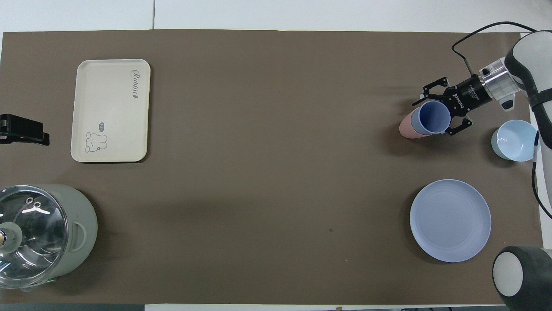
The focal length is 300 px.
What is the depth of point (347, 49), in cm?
89.2
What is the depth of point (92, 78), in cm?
88.3
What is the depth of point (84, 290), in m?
0.812
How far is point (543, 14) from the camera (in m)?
0.909
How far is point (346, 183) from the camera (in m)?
0.849
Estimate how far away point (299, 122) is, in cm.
87.0
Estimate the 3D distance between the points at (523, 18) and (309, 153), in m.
0.785
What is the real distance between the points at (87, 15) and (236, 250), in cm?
85.1
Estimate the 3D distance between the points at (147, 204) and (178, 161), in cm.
14.7
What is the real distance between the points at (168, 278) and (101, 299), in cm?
18.8
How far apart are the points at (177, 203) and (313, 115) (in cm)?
47.0
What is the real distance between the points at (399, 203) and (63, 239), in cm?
87.2
